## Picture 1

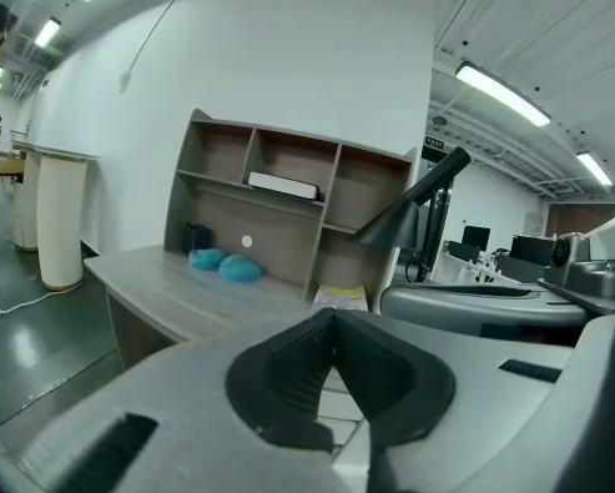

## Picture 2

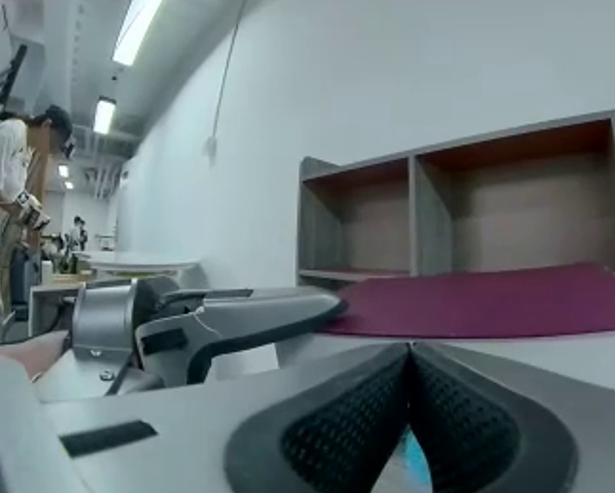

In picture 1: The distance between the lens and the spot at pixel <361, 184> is 0.661 m.
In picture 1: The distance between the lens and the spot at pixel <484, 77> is 0.716 m.
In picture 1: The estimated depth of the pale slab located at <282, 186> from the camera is 0.550 m.
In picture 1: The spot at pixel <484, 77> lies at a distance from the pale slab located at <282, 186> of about 1.847 m.
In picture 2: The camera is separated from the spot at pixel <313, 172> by 0.687 m.
